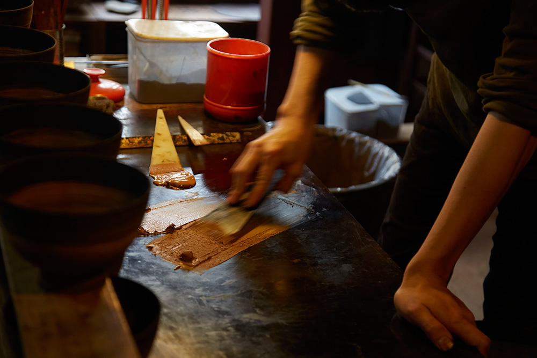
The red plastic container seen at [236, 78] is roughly 0.11 m across.
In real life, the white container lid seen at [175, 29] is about 0.20 m long.
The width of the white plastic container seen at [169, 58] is 0.20 m.
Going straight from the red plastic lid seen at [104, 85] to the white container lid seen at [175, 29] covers 0.18 m.
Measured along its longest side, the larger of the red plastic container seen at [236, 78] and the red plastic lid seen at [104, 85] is the red plastic container.
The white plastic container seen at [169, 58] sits 1.42 m from the camera.
